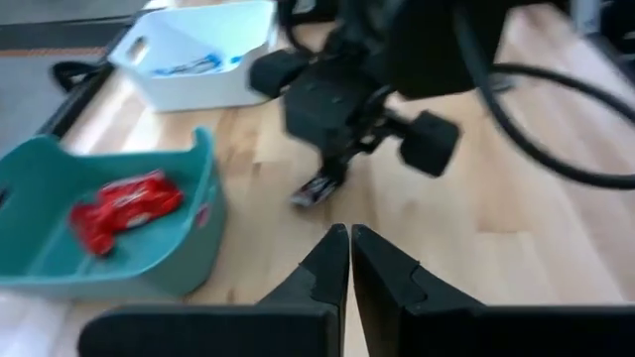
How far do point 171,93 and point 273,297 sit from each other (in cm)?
41.8

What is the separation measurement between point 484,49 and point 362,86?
0.08m

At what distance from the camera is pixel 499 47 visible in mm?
152

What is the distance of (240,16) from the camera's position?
18.09 inches

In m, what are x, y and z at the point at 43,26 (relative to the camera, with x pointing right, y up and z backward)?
(-2.441, 1.368, -2.805)

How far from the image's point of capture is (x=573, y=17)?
47.1 centimetres

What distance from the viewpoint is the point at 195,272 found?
256 mm

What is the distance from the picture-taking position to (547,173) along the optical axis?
1.034 feet

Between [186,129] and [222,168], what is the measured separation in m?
0.10

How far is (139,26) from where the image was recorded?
1.457ft

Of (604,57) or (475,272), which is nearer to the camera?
(475,272)

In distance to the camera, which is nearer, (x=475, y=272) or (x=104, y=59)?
(x=475, y=272)

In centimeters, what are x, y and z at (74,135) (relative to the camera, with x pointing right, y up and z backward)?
(-33.1, 6.2, -42.9)

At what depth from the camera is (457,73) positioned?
0.16 metres

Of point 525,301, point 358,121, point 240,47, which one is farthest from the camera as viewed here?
point 240,47

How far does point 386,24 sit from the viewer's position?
0.466 feet

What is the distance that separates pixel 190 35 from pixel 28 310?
0.40m

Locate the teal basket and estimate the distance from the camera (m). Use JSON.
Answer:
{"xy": [198, 243], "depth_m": 0.245}
